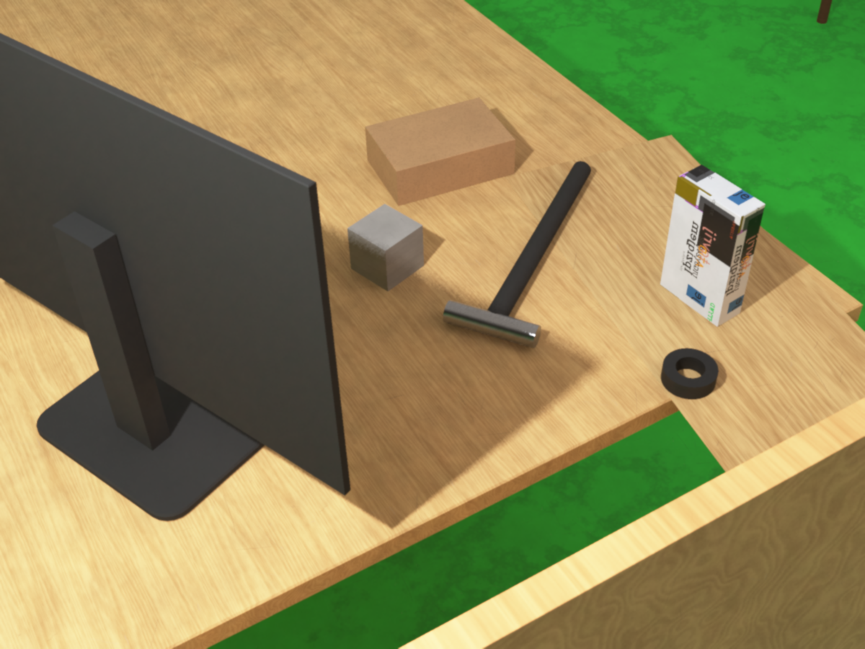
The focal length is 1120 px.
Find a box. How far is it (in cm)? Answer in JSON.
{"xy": [711, 244], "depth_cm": 123.3}
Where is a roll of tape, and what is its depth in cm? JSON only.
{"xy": [686, 383], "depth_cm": 119.6}
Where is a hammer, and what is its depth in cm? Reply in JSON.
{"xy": [521, 273], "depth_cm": 132.3}
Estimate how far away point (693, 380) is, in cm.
120.0
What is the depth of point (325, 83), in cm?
168.4
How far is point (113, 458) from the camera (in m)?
1.15
